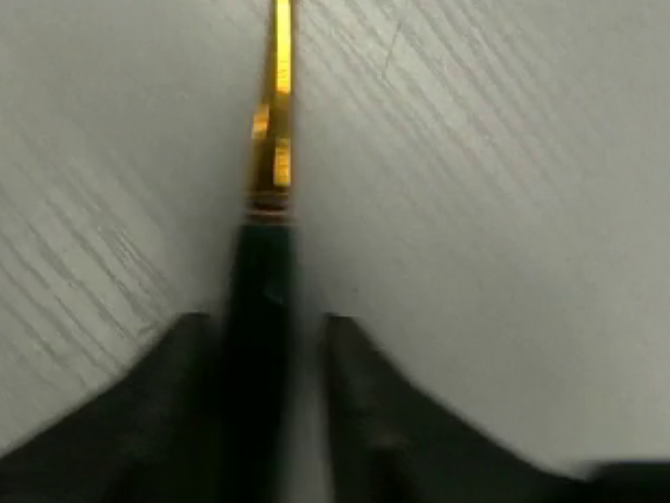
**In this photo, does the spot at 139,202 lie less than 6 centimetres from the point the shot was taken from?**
No.

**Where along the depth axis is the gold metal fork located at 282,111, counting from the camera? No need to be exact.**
Approximately 14 centimetres.

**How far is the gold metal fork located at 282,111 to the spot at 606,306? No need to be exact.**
Approximately 7 centimetres.

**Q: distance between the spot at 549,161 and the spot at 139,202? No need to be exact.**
Approximately 7 centimetres.

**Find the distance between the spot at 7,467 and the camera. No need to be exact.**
Approximately 8 centimetres.

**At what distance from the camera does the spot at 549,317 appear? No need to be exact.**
Approximately 15 centimetres.

